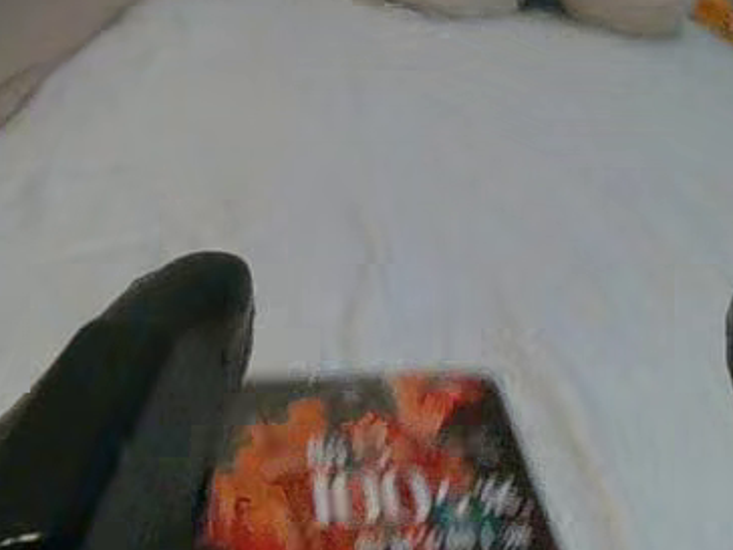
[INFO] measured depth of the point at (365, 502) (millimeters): 303
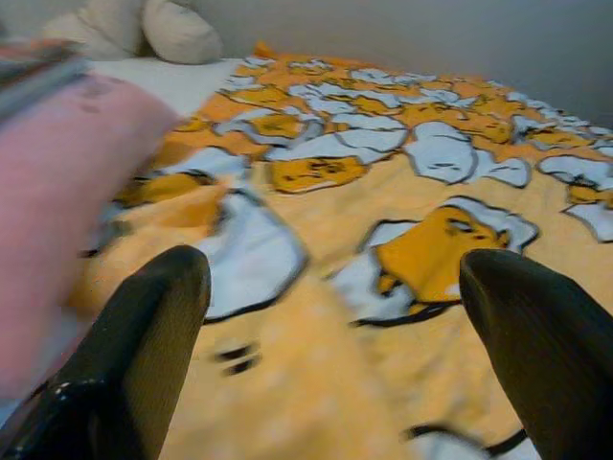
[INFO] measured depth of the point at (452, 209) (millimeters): 397
